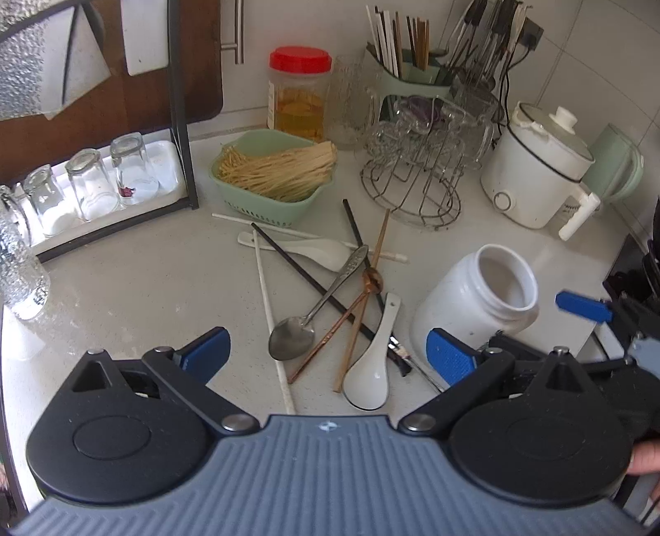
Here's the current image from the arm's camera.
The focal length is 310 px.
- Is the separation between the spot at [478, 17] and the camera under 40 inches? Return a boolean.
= true
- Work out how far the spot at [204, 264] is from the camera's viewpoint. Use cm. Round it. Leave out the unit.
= 33
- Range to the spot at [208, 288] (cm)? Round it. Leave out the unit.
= 31
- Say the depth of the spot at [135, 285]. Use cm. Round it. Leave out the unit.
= 29
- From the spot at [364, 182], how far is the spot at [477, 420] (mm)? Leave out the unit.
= 437
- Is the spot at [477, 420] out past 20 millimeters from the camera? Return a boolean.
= true
